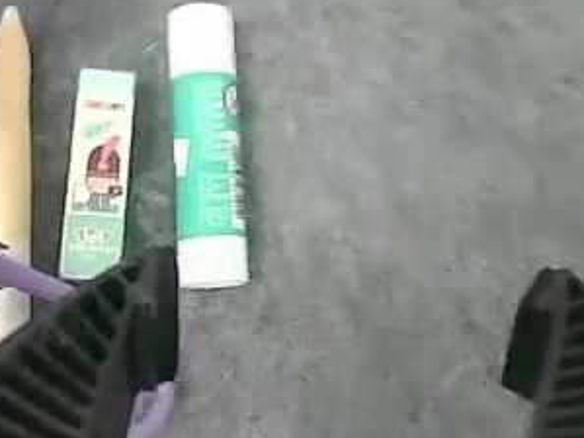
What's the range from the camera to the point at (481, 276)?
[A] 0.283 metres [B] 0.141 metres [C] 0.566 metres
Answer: A
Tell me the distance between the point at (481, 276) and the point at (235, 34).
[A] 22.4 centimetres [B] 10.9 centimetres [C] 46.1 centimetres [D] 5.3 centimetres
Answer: B
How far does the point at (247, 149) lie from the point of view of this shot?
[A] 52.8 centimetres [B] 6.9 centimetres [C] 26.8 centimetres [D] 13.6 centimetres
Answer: C
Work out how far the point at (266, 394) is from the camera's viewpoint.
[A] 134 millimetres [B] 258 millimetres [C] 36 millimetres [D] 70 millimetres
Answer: B
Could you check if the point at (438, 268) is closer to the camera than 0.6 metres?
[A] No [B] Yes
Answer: B
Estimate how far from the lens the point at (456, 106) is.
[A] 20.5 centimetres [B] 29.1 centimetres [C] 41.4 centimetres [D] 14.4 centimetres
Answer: B
